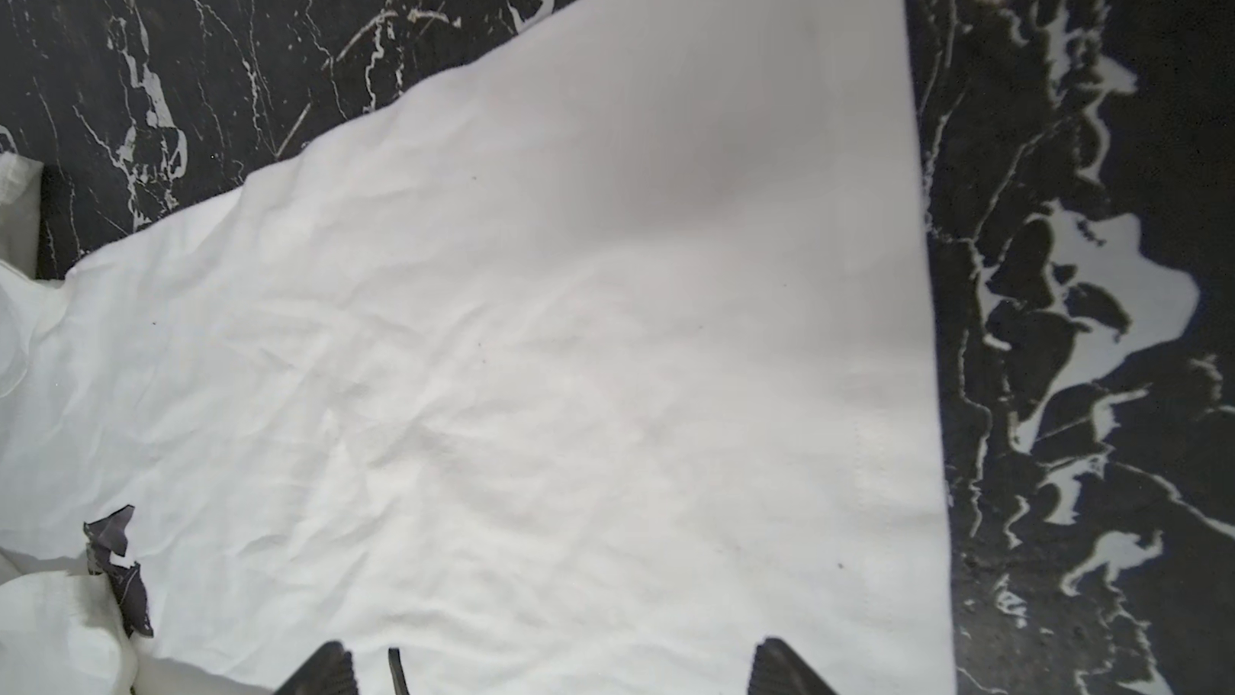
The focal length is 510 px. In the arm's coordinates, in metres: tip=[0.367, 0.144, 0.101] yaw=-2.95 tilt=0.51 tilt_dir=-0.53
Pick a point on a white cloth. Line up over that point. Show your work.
White cloth: at (516, 306)
Where the gripper would land: (656, 501)
Error right in the image ≈ -0.051 m
Error up in the image ≈ 0.061 m
Image right, in the arm's axes = (cos(yaw), sin(yaw)) = (cos(-2.95), sin(-2.95)) = (-0.982, -0.190)
Image up, in the arm's axes = (-sin(yaw), cos(yaw)) = (0.190, -0.982)
Move = error right × image right + error up × image up = -0.051 × (-0.982, -0.190) + 0.061 × (0.190, -0.982) = (0.062, -0.050) m
Goal = tip + move = (0.367, 0.144) + (0.062, -0.050) = (0.429, 0.094) m
Length of the move = √(0.062² + (-0.050)²) = 0.080 m
Lined up before the move (within 0.02 m)? 0.080 ≥ 0.02, so no
